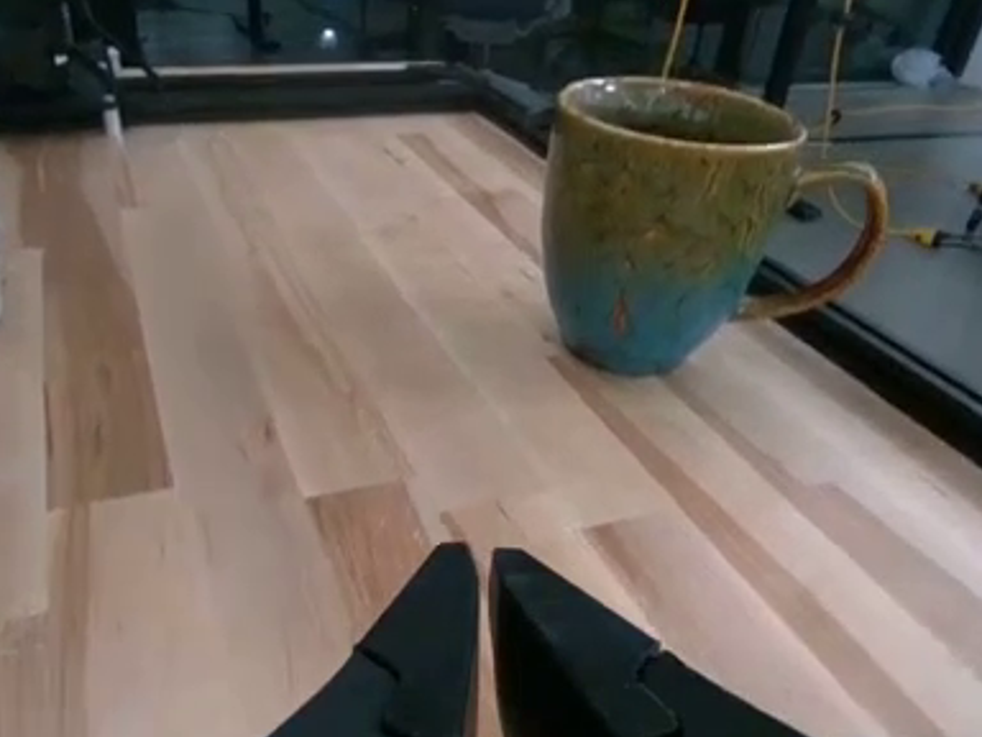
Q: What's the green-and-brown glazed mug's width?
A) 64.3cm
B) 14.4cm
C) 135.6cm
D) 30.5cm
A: B
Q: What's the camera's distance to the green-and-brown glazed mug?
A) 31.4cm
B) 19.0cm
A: A
